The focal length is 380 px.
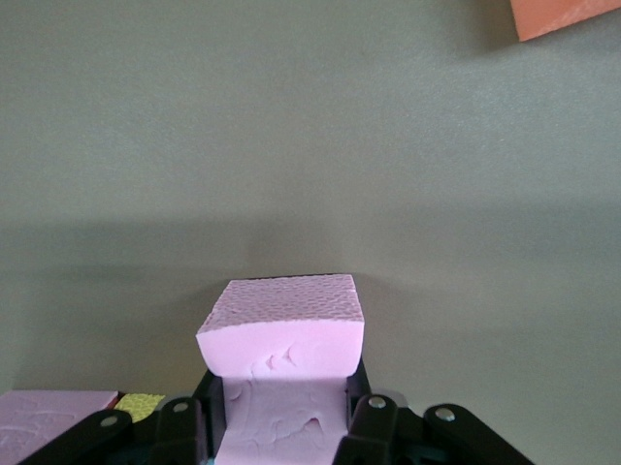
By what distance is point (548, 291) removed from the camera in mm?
194

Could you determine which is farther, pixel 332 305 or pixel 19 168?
pixel 19 168

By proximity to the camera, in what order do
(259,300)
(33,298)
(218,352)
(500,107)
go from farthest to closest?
(33,298)
(500,107)
(259,300)
(218,352)

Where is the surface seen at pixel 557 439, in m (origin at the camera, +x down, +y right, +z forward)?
(0.115, 0.137, 0.208)

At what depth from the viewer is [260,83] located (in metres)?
0.183

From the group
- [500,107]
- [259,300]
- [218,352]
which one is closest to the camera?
[218,352]

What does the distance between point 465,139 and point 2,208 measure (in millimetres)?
242

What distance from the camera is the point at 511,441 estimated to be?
20.9 cm

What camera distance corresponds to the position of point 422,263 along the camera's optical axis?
0.194 meters

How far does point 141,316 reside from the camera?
20.5 centimetres

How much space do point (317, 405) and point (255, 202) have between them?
0.335 ft

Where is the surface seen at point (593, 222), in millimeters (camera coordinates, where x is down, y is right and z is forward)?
(-6, 142, 188)

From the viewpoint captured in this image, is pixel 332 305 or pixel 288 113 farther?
pixel 288 113

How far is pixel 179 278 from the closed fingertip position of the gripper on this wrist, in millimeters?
79

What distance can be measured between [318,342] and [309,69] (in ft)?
0.421

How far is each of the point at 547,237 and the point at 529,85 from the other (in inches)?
2.98

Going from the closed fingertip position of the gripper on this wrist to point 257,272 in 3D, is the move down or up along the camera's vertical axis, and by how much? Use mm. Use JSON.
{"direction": "up", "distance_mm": 39}

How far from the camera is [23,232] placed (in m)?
0.199

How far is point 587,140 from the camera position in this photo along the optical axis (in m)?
0.182

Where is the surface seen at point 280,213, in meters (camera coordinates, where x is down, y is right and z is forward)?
(-0.011, -0.016, 0.193)

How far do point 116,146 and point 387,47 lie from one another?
14.3 centimetres

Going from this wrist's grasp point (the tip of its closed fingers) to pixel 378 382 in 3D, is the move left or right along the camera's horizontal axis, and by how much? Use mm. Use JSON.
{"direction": "right", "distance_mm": 47}

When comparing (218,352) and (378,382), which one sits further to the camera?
(378,382)

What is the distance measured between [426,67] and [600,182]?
104 mm

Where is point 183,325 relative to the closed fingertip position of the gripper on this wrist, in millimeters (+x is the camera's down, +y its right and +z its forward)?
(-9, -60, 41)

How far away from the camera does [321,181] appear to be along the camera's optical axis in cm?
18.9

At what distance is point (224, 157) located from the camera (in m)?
0.189
